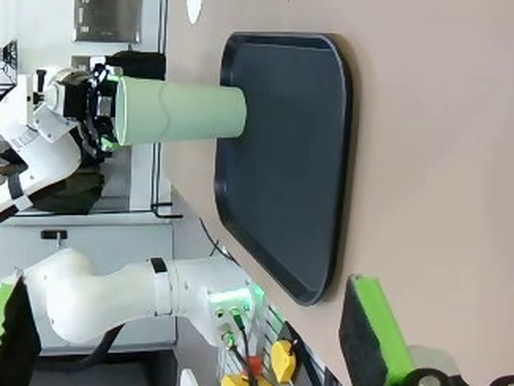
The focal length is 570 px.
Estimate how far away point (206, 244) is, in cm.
391.5
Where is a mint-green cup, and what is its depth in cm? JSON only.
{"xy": [155, 111], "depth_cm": 68.8}
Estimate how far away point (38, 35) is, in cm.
421.1
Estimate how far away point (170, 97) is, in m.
0.697
